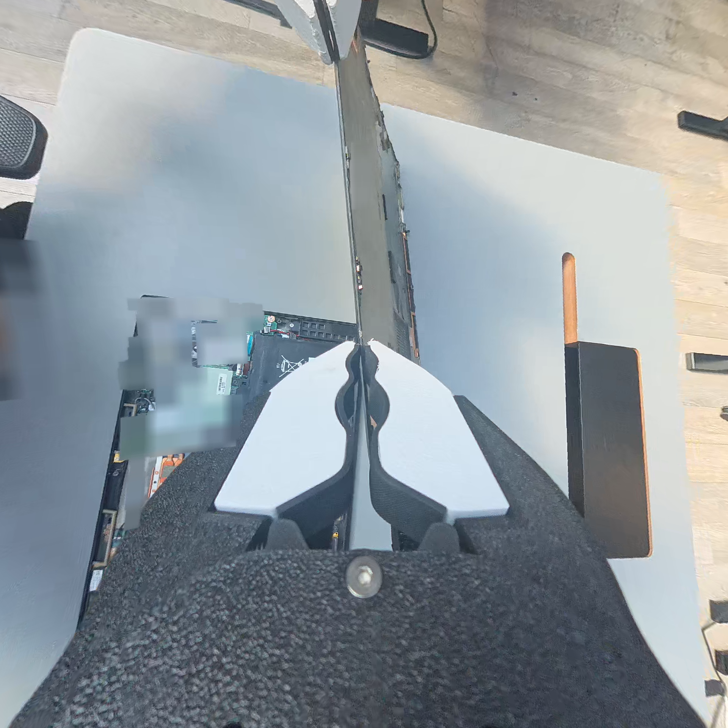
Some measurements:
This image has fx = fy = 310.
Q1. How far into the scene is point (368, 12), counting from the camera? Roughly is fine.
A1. 1219 mm.

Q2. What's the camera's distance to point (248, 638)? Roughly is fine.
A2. 43 mm.

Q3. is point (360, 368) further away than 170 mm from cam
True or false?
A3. False.

